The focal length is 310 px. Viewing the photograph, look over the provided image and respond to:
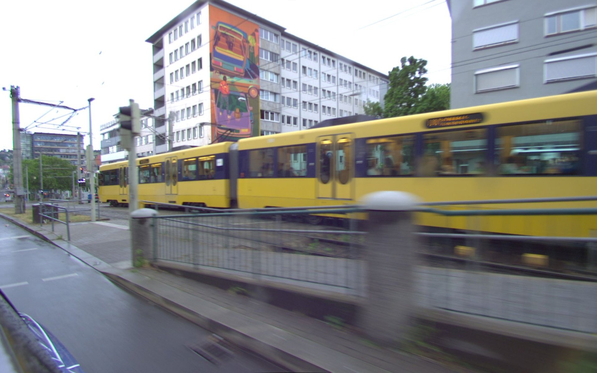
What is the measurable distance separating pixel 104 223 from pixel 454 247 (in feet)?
46.7

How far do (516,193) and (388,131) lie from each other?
137 inches

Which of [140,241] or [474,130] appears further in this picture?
[140,241]

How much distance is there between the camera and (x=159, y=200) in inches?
731

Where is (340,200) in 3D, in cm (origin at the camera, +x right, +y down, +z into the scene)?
(150, 47, 1000)

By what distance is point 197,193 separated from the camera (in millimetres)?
15798

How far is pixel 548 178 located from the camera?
6.63 metres

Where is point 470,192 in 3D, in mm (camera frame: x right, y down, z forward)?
(4302, 169, 7570)

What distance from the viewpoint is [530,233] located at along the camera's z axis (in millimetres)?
2018

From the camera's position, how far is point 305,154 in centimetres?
1410

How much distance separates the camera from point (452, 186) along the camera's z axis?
7818mm

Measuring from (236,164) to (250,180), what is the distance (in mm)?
1492

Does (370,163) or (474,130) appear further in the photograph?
(370,163)

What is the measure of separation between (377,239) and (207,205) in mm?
8752

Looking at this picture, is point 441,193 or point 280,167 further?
point 280,167

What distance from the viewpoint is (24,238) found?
1087cm

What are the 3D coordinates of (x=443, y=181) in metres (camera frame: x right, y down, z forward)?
(3.85, -0.09, 7.98)

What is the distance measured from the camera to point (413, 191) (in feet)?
27.9

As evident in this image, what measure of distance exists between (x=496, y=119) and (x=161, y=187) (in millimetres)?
16896

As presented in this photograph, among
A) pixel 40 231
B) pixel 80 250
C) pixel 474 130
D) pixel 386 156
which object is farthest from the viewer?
pixel 40 231

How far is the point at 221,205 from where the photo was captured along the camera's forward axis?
568 inches

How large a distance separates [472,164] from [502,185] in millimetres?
783

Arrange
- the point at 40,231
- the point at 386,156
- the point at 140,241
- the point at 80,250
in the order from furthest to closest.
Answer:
the point at 40,231 → the point at 386,156 → the point at 140,241 → the point at 80,250
